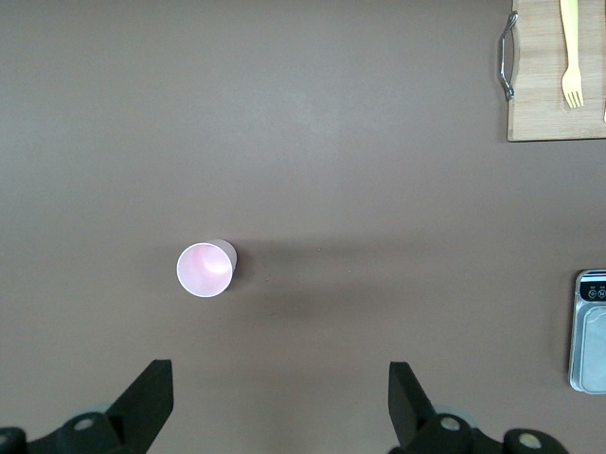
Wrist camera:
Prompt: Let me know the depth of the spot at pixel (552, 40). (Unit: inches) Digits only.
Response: 20.6

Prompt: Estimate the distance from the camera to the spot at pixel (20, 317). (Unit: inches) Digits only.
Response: 23.7

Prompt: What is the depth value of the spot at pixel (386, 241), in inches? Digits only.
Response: 22.6

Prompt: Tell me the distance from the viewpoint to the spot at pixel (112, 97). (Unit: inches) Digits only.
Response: 21.3

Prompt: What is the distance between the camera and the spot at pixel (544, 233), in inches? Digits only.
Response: 22.5

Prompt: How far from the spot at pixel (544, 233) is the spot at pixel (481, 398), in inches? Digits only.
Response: 11.6

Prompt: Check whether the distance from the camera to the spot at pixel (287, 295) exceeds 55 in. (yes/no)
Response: No.

